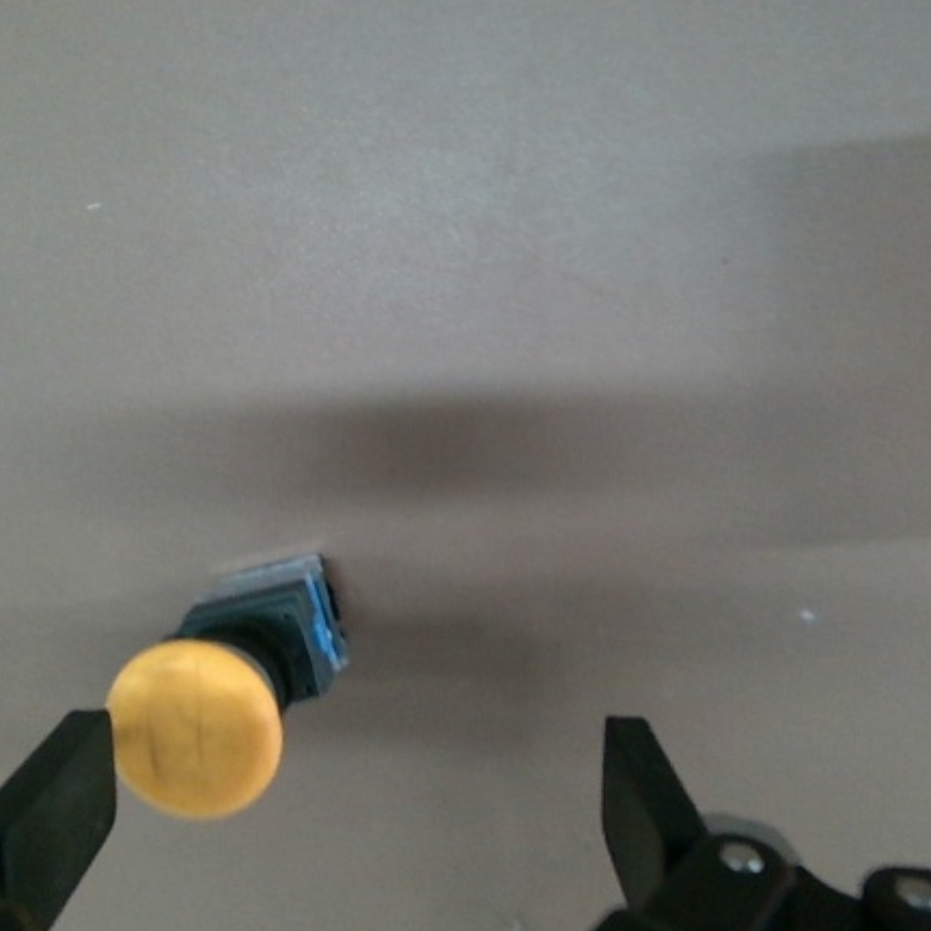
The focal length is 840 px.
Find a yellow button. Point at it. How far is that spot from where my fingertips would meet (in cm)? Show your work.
Where the fingertips would meet: at (366, 738), depth: about 16.4 cm
Yellow button: at (192, 710), depth: about 17.0 cm
Forward = object depth - fingertip depth = 17.0 - 16.4 = 0.6 cm
Right of the fingertips: about -3.6 cm
Down from the fingertips: about -0.3 cm
Straight-line distance = sqrt(forward^2 + right^2 + down^2) = sqrt(0.6^2 + (-3.6)^2 + (-0.3)^2) = 3.7 cm
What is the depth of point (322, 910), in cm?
26.2
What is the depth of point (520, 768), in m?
0.253
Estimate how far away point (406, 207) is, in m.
0.232
